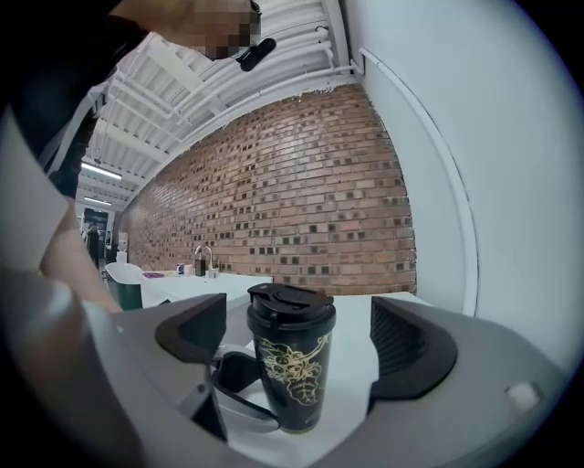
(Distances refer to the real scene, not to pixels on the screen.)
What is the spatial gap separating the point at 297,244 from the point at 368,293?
18.96 inches

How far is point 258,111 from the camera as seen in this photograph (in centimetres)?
115.5

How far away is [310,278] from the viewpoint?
0.762 meters

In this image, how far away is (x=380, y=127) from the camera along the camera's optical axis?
0.746m

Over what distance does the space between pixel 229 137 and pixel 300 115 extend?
779 millimetres

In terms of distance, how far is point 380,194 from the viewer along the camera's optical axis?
70.3cm

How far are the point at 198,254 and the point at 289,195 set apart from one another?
978 mm

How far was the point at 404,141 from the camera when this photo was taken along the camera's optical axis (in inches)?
21.73

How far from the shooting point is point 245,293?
0.589 meters

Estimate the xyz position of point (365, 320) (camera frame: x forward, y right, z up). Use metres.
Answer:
(0.382, 0.229, -0.301)

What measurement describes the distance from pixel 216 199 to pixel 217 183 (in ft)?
0.554

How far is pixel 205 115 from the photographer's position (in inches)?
57.34

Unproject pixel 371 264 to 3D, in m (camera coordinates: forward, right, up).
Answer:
(0.671, 0.402, -0.187)

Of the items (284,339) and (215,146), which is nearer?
(284,339)

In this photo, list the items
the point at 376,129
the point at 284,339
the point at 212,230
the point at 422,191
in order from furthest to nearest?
1. the point at 212,230
2. the point at 376,129
3. the point at 422,191
4. the point at 284,339

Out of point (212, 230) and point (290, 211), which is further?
point (212, 230)

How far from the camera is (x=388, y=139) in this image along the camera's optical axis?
722 millimetres

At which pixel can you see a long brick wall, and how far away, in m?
(302, 191), 0.856 m
